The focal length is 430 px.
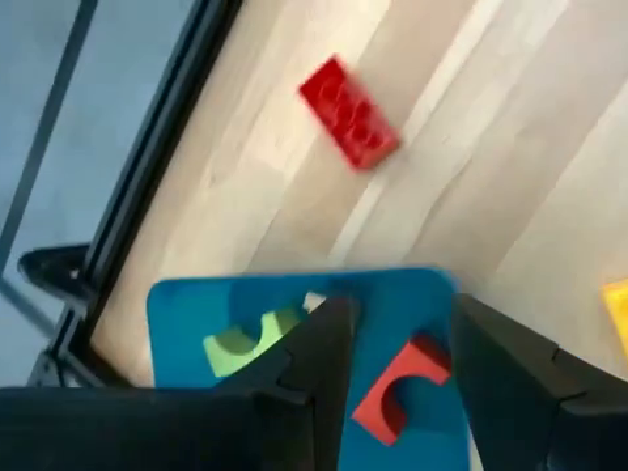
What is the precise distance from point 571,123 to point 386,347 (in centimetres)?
17.3

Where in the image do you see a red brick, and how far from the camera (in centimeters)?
[347, 111], 25.7 centimeters

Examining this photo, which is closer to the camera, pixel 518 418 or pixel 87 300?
pixel 518 418

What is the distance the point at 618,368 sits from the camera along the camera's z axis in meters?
0.220

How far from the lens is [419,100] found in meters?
0.257

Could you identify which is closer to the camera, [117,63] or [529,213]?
[529,213]

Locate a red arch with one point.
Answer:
[394,391]

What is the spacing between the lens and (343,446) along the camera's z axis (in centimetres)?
28.7

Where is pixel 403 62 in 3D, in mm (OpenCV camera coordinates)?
(56, -108, 259)

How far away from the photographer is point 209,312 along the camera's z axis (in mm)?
304

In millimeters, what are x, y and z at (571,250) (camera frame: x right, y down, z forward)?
(146, 8, 227)

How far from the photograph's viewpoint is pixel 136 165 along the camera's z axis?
33.0 cm

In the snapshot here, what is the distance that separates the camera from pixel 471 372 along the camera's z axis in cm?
8.5

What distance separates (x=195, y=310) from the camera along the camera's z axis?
11.48 inches

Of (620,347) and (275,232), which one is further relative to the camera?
(275,232)

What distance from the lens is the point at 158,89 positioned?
31.4 centimetres

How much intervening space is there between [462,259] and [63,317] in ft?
1.060

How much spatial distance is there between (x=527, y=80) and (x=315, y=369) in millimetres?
233

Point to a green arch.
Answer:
(242,347)

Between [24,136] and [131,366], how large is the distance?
1707mm
